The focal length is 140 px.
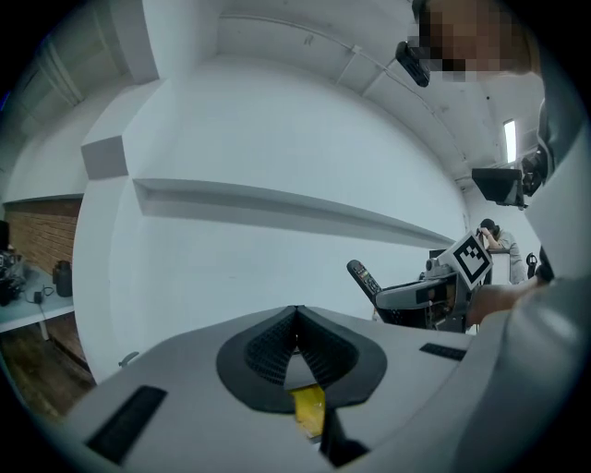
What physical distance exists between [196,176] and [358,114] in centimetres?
148.8

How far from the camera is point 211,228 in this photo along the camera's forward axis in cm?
67.2

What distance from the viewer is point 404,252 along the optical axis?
112.1 centimetres

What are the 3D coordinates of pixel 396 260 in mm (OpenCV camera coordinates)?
(891, 202, 1073)

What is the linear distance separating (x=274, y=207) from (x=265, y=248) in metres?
0.245

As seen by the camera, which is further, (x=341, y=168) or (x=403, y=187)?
(x=403, y=187)

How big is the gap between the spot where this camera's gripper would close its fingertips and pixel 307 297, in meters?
0.740

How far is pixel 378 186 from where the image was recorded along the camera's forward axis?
0.896 metres

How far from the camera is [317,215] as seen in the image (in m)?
0.872

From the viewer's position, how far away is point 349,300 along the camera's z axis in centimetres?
87.2

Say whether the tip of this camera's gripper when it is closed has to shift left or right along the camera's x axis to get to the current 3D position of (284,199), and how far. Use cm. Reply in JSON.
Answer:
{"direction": "left", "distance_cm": 6.9}

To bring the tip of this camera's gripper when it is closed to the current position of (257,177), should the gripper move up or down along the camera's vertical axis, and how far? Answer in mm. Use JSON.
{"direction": "up", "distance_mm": 339}

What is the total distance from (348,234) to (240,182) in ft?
2.435

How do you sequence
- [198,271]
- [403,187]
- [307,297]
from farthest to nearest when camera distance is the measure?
1. [403,187]
2. [307,297]
3. [198,271]

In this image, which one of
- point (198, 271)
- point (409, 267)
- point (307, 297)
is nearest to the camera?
point (198, 271)

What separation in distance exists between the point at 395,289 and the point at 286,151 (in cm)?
78.7

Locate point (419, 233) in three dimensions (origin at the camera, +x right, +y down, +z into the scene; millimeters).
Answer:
(1373, -46, 1252)

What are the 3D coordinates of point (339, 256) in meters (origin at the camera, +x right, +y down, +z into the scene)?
(0.283, 0.125, 0.885)

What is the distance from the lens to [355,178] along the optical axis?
0.831 meters

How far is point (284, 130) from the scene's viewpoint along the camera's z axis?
72.0 cm

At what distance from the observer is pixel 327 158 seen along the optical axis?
782mm

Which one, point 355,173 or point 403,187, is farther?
point 403,187

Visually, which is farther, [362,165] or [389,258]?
[389,258]

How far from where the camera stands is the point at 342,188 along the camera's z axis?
2.546 feet

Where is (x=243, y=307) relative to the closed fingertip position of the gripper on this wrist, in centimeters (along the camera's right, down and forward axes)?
(-28.7, 31.7, 55.9)

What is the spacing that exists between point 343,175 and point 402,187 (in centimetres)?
67.0

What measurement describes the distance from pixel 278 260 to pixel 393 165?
4.221 feet
